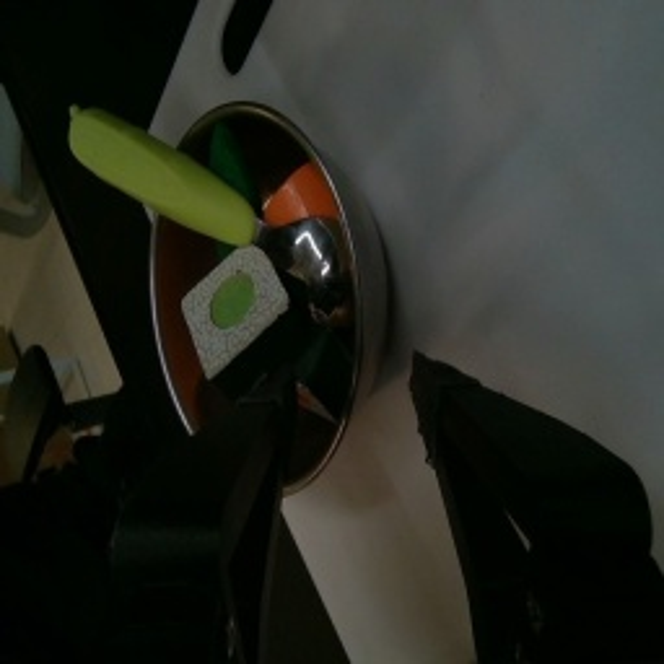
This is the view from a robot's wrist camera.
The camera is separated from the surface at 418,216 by 16 cm.
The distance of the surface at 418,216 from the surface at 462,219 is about 2 cm.
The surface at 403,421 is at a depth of 17 cm.
